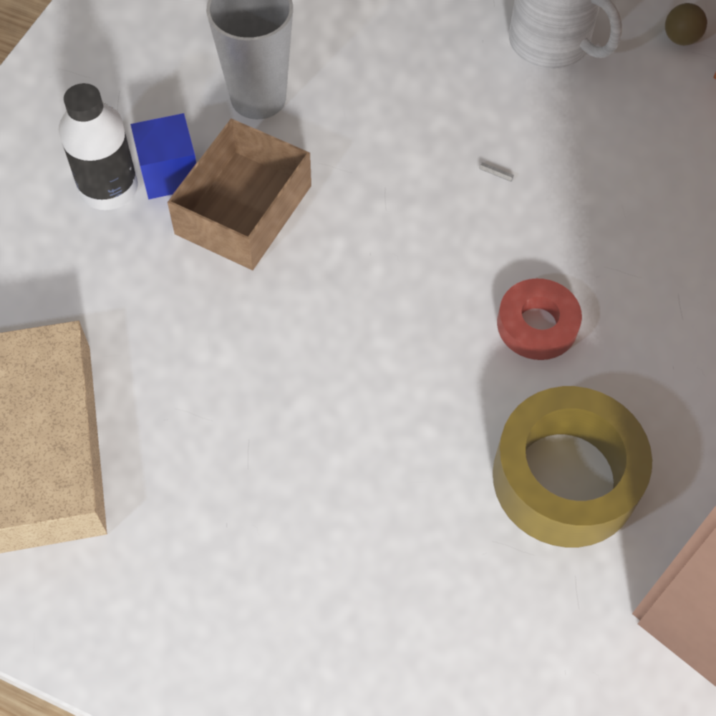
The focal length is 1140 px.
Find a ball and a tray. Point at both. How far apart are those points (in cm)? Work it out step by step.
Ball: at (686, 24), depth ≈ 109.2 cm
Tray: at (240, 193), depth ≈ 102.8 cm
Gap across the image ≈ 45.2 cm
Depth gap = 109.2 - 102.8 = 6.4 cm
Total distance = √(gap across the image² + depth gap²) = √(45.2² + 6.4²) = 45.7 cm
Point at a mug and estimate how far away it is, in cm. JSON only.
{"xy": [560, 31], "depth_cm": 106.5}
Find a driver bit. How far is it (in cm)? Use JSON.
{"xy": [496, 172], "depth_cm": 104.0}
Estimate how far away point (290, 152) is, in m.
1.006
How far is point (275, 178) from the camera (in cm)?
103.7
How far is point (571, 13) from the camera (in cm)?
104.6
